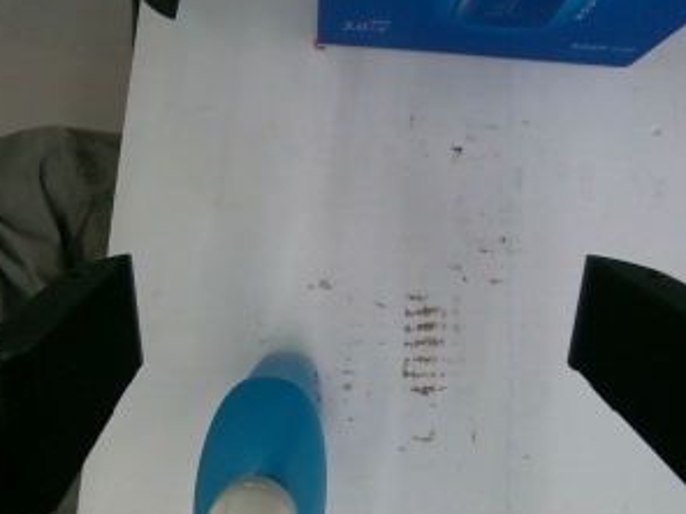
What's the distance from my viewpoint to the spot at pixel (246, 260)? 37.1 cm
please estimate depth for the spot at pixel (89, 28) 105.5 cm
How far from the spot at pixel (202, 72) is the spot at pixel (3, 133)? 90.2 cm
How far is the spot at pixel (304, 170) from the spot at pixel (355, 31)? 10.8 cm
Tell me if the spot at pixel (304, 170) is beyond 20 cm from the camera. Yes
Report the depth value at the spot at pixel (355, 31). 36.9 cm
Next, the distance between the spot at pixel (246, 260) and the spot at pixel (680, 49). 37.6 cm
